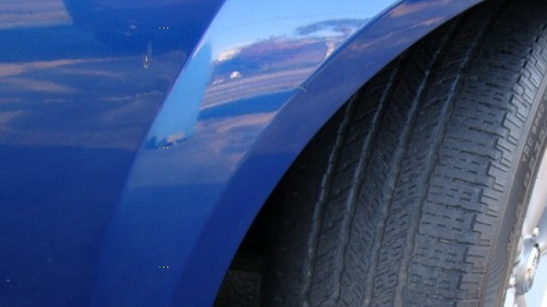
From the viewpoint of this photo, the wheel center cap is 1.87 meters away.
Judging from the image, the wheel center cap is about 0.07 meters long.
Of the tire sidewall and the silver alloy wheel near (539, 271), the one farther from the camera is the silver alloy wheel.
